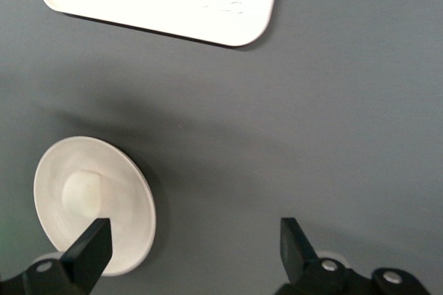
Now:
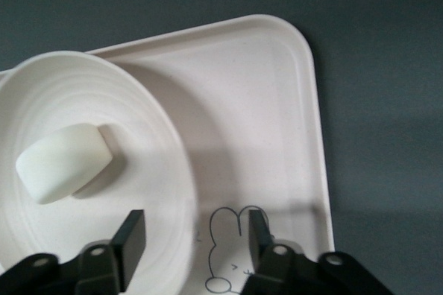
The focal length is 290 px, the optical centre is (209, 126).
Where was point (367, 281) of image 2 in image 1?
on the gripper
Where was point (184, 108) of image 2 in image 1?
out of view
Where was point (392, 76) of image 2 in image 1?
out of view
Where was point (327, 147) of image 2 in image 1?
out of view
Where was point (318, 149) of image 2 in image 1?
out of view
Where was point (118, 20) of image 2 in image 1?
out of view
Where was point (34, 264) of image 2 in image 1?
on the gripper
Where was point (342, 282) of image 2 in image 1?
on the gripper
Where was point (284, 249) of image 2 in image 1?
on the gripper
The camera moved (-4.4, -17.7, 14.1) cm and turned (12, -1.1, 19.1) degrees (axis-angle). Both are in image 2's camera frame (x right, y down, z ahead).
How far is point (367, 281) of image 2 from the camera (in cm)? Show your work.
Same point in image 1: it moves with the camera, so can't triangulate
Estimated depth: about 9.5 cm
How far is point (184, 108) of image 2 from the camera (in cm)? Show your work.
Same point in image 1: out of view, so can't triangulate
Estimated depth: about 20.9 cm
